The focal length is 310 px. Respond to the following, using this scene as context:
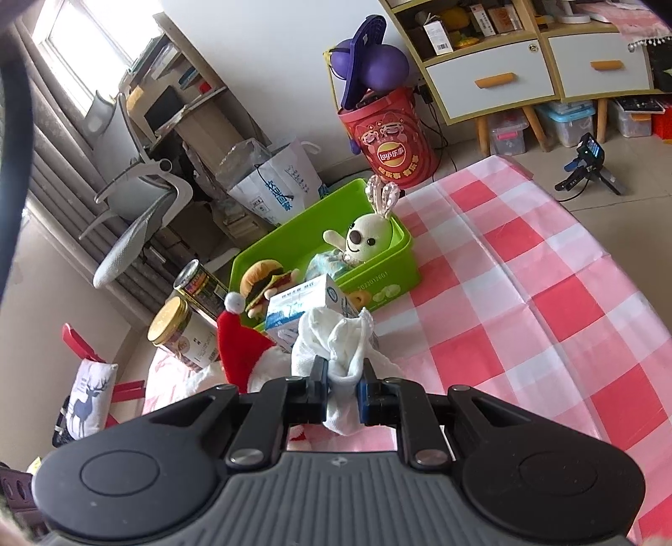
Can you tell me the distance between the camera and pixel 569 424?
0.165 metres

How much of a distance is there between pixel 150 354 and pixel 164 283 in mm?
421

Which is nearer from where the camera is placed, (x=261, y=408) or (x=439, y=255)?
(x=261, y=408)

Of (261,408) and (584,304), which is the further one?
(584,304)

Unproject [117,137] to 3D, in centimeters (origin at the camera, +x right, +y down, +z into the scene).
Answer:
(-94.3, -66.0, 96.9)

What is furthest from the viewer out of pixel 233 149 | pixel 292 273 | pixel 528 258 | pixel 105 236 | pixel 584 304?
pixel 105 236

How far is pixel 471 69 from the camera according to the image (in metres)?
0.644

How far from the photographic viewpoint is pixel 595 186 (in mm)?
600

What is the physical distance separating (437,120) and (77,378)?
67.22 inches

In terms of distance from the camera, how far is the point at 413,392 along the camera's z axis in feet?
0.286

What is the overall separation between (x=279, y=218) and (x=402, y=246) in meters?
0.997

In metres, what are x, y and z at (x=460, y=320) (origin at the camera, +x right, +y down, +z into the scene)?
(0.114, 0.026, 0.279)

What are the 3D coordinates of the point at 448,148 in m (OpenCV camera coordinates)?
(0.416, -0.544, 1.049)

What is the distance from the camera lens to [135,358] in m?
1.453

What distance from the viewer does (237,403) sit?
3.29 inches

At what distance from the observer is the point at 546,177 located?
72.5 centimetres

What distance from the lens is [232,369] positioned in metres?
0.267

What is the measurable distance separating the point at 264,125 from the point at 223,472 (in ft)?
4.816

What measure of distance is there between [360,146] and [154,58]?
1.150 m

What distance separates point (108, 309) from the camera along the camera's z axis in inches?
55.96

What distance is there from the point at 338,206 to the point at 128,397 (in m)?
1.096

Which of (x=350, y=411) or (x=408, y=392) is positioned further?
(x=350, y=411)

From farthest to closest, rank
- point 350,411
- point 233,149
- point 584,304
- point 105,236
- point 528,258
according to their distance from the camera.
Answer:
point 105,236 > point 233,149 > point 528,258 > point 584,304 > point 350,411
